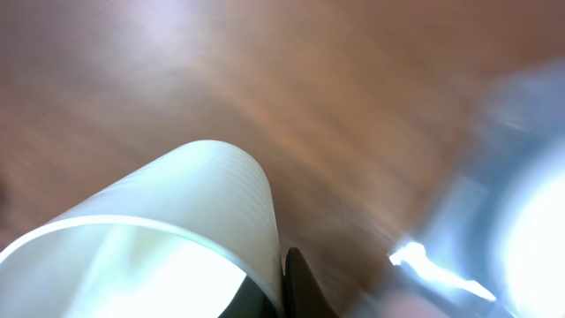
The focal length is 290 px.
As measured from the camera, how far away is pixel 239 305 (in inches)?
2.32

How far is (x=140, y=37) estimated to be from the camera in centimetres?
20.8

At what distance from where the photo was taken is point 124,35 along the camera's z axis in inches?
8.15
